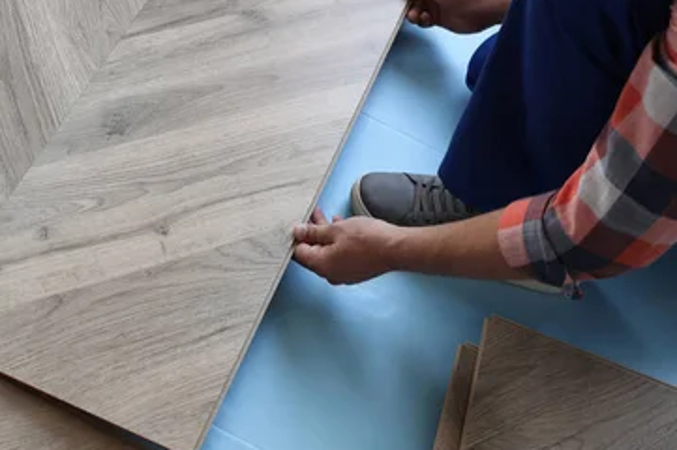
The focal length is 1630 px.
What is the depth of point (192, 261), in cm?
196.9
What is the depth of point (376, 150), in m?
2.181
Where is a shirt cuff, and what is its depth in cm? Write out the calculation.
Location: (533, 244)
Edge pixels: (512, 203), (574, 299)
Apparent span = √((574 − 512)² + (299 − 203)²) = 114 px
Real span ≈ 12.0 cm
Distance from the camera = focal length × real span / apparent span = 1630 × 12.0 / 114 = 171.6 cm
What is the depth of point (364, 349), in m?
2.001
